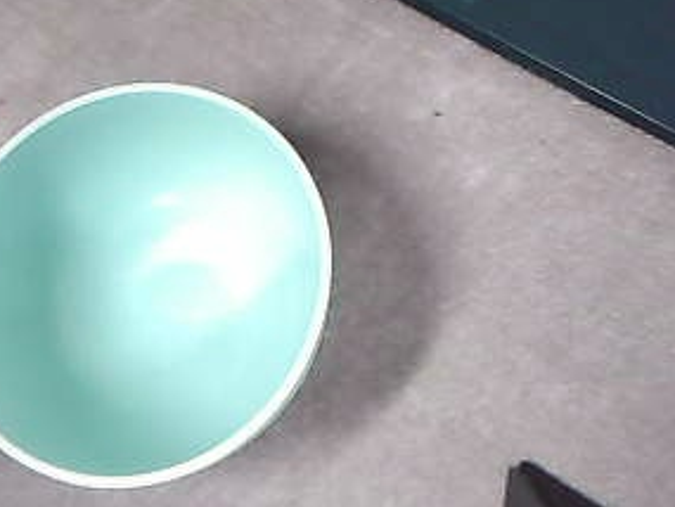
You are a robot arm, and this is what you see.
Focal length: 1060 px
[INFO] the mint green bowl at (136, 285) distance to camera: 0.354 metres
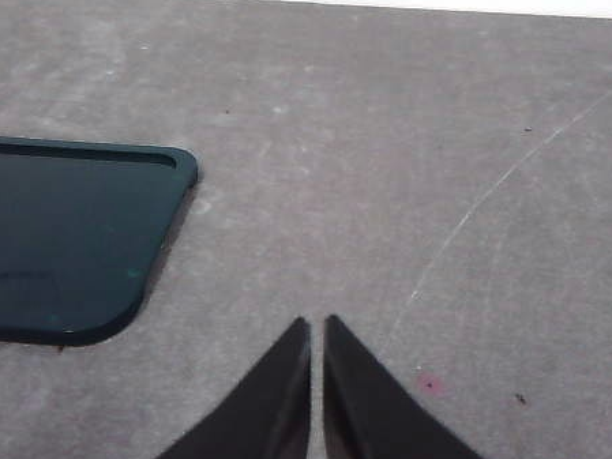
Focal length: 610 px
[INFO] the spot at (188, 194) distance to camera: 0.371 metres
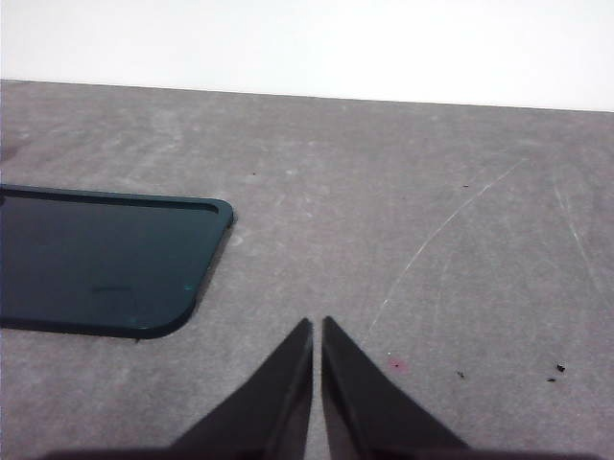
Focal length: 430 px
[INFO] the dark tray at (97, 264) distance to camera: 0.323 metres
